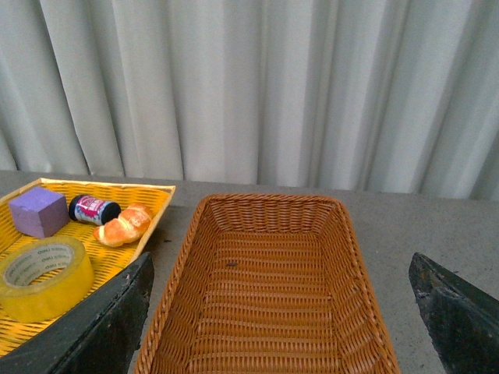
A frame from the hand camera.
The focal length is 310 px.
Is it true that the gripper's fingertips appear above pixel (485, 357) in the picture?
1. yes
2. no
1
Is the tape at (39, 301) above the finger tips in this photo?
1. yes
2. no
2
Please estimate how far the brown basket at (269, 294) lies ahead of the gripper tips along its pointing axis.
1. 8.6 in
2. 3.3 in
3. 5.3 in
1
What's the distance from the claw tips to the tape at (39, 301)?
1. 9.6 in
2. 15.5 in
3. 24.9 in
2
